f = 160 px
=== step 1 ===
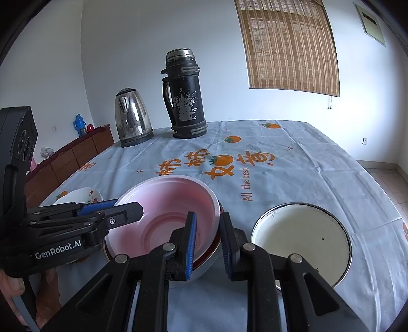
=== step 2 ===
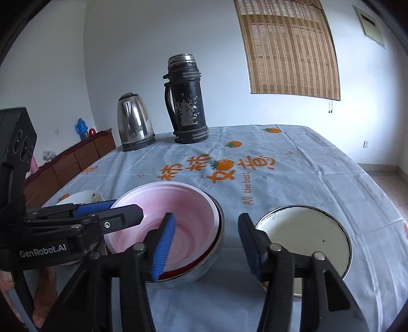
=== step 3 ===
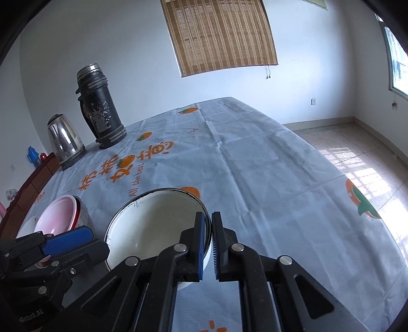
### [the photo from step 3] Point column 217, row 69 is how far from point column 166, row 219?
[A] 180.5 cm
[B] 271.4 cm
A

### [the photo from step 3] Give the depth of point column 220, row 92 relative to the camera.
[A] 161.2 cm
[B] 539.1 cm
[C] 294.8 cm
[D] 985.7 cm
A

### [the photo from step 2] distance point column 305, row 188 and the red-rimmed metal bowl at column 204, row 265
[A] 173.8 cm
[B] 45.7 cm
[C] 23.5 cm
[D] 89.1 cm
C

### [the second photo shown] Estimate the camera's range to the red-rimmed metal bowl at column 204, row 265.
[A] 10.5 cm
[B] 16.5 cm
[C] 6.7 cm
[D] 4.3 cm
A

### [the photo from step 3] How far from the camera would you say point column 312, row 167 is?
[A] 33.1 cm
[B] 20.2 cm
B

